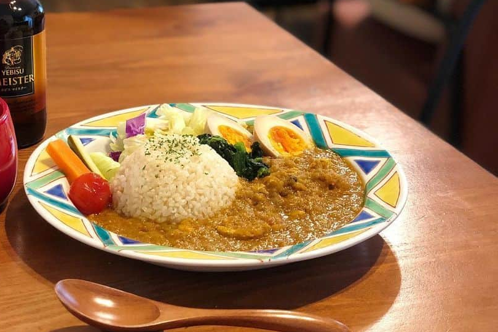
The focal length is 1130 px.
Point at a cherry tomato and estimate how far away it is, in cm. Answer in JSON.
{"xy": [90, 193], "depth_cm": 79.0}
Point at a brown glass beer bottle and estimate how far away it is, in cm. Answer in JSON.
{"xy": [7, 38], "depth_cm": 84.4}
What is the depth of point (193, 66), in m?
1.12
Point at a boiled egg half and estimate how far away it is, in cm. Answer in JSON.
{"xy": [280, 136], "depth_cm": 89.3}
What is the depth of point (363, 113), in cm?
99.6
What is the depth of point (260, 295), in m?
0.73
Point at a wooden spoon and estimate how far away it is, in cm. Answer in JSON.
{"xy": [174, 316], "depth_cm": 68.7}
